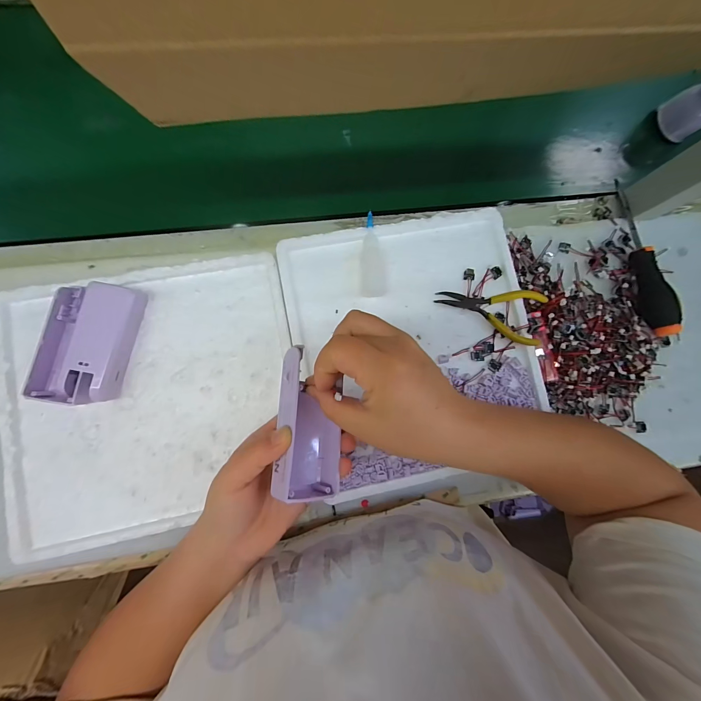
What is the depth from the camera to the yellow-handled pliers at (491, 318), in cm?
34.1
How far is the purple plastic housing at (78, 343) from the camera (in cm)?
30.0
